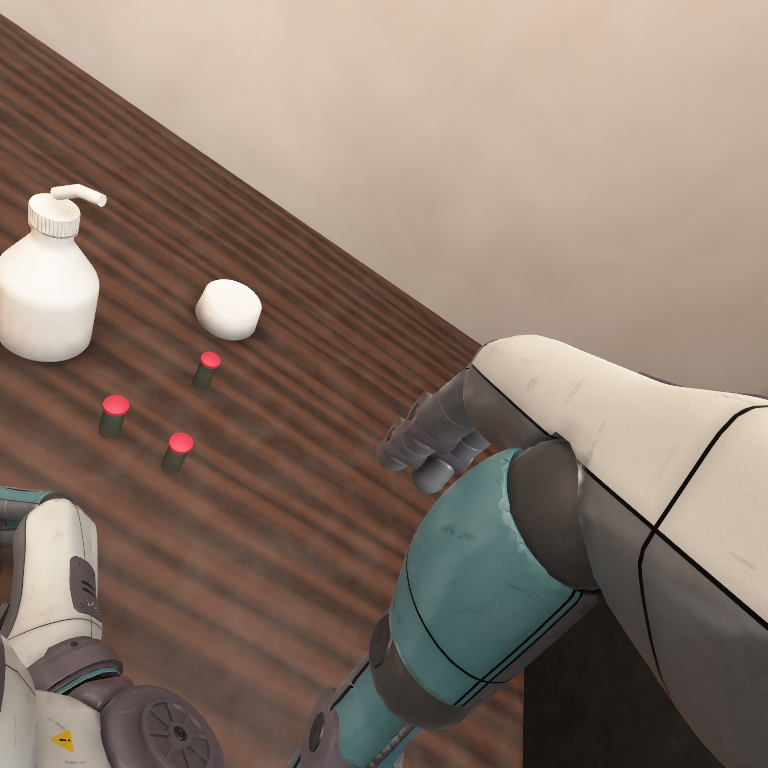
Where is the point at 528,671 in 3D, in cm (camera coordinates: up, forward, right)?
(-89.7, 146.4, 45.1)

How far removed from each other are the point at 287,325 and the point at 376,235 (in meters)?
0.559

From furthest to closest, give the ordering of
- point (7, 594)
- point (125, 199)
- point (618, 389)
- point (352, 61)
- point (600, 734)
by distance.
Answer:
point (600, 734), point (352, 61), point (125, 199), point (7, 594), point (618, 389)

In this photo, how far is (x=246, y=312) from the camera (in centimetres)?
72.3

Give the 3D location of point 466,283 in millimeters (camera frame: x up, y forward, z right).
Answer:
(276, 1291, 227)

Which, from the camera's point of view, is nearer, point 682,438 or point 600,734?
point 682,438

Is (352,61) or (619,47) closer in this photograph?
(619,47)

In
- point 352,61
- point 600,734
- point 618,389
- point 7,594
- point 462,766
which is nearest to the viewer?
point 618,389

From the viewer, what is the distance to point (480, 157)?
1.097 metres

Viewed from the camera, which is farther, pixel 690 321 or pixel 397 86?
pixel 690 321

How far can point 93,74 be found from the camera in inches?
47.38

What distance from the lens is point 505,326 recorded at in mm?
1340

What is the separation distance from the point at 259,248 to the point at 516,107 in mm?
637

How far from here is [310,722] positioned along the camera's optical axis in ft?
0.468

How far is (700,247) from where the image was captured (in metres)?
1.096

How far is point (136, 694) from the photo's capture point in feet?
0.854

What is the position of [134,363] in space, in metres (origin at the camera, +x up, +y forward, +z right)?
(0.027, 0.623, -0.331)

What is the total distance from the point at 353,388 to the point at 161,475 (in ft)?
1.147

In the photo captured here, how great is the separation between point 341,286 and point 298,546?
57.5 cm

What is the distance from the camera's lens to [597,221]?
111.7 cm

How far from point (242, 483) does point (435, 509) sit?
0.533 metres

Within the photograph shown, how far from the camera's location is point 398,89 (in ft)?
3.465

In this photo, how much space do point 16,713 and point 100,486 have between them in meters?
0.376
